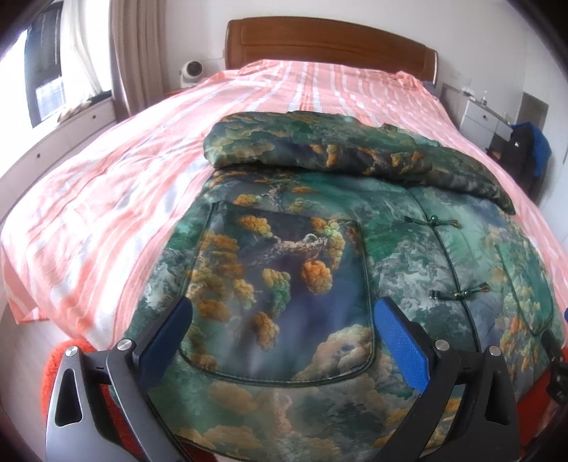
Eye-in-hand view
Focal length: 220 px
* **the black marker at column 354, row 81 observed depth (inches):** not in view
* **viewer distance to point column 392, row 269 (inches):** 6.4
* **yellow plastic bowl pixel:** yellow plastic bowl not found
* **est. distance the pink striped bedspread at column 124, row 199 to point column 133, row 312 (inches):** 7.2
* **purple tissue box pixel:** purple tissue box not visible
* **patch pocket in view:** yep
